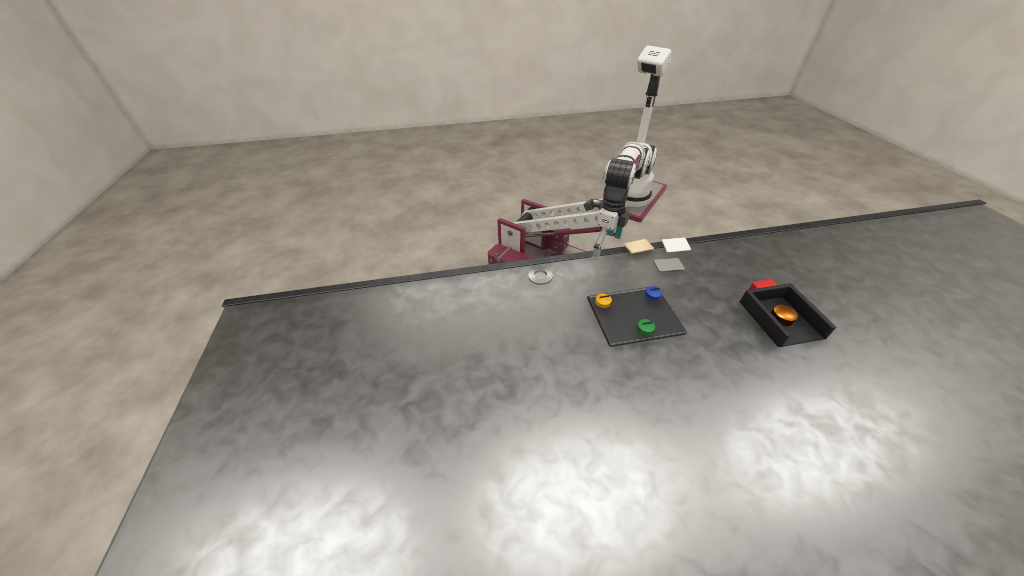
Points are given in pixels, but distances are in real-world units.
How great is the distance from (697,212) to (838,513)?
2.755 meters

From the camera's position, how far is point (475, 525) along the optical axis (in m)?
0.833

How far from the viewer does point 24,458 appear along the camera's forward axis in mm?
1799

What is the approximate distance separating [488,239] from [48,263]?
10.818 feet

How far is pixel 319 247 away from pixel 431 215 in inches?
35.78

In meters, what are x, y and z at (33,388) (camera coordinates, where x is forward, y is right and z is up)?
(2.071, -2.617, -0.550)

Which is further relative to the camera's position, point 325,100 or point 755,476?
point 325,100

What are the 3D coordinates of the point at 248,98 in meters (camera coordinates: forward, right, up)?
(4.083, -2.841, 2.043)

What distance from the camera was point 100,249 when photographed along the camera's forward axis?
116.21 inches

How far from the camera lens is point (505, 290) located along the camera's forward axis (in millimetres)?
1356

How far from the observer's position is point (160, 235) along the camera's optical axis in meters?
3.073

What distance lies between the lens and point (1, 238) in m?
2.735

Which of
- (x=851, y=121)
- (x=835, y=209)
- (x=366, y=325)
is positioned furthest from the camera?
(x=851, y=121)

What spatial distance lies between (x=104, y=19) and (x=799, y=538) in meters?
5.889

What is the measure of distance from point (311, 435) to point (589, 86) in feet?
16.014

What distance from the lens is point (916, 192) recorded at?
3380 millimetres

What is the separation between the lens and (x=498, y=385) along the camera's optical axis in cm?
108.1

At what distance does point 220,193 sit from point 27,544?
2.870 meters

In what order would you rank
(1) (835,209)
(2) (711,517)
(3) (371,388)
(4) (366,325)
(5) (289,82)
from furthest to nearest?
(5) (289,82), (1) (835,209), (4) (366,325), (3) (371,388), (2) (711,517)

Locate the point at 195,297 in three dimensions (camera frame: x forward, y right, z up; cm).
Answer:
(255.8, -213.8, -6.4)

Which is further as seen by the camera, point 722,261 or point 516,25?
point 516,25

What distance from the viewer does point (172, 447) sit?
3.170 ft

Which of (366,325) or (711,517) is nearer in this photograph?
(711,517)
